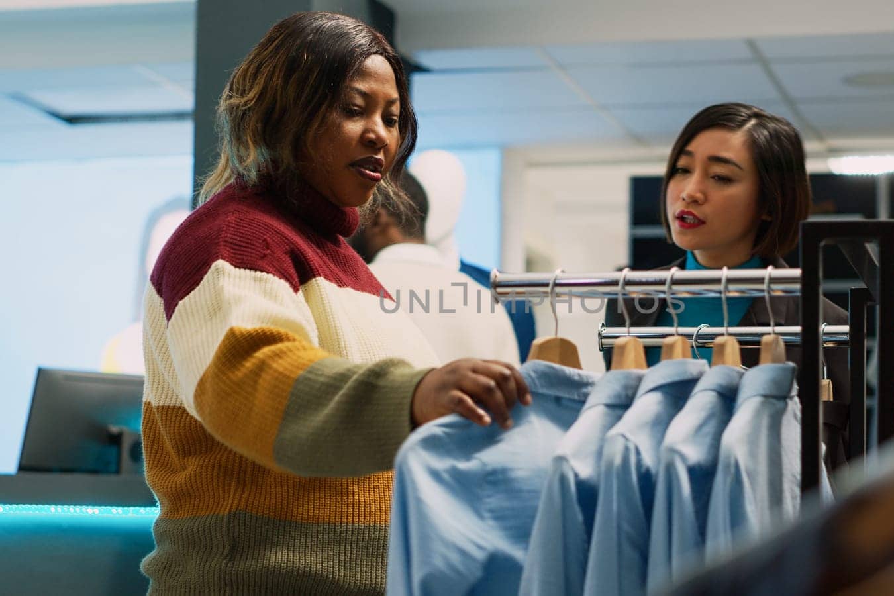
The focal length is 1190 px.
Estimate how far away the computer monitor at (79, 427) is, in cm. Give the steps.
Endpoints: (26, 420), (141, 420)
Physical size ≈ 30.0 cm
Size in the image = 141 - 26 = 115 px
Distance = focal length * physical size / size in the image = 1190 * 30.0 / 115 = 310.4 cm
